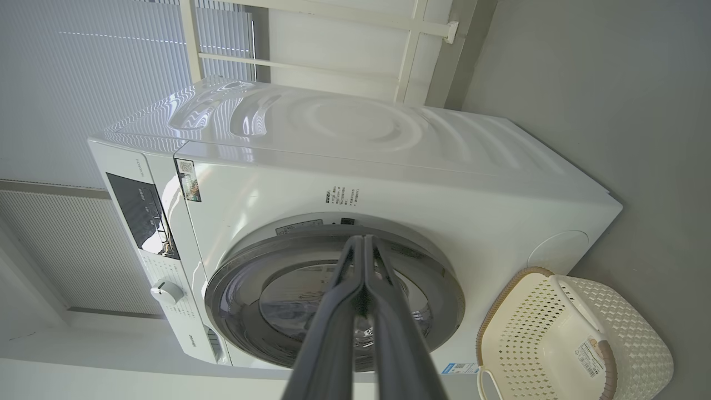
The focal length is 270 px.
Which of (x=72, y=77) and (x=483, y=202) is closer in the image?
(x=483, y=202)

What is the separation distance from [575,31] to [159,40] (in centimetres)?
151.0

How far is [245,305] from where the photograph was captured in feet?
1.596

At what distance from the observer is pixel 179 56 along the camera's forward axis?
1.191 metres

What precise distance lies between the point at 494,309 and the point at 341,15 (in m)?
1.099

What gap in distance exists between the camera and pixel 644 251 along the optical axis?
397 mm

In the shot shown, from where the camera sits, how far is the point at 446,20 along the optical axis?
1.073 m

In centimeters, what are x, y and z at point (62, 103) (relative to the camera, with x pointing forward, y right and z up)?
(127.9, -145.5, 60.4)

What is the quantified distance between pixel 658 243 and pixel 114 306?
2.873 m

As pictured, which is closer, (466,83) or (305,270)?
(305,270)

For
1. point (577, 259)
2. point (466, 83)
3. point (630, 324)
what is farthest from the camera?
point (466, 83)

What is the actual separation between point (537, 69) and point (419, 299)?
645mm

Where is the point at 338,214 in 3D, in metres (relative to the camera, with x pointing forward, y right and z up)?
(0.401, -0.025, 0.014)

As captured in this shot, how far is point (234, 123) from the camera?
0.445 metres

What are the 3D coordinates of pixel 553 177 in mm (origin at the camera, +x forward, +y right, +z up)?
(455, 338, 79)

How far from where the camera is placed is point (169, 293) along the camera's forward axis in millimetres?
480

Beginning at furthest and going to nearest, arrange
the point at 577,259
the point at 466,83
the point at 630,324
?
the point at 466,83
the point at 577,259
the point at 630,324

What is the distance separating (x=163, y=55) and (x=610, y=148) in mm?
1624

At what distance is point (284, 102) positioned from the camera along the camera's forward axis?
1.869ft

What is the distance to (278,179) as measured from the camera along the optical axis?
364mm

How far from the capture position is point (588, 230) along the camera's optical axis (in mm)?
440

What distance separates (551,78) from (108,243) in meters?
2.364

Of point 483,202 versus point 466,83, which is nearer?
point 483,202
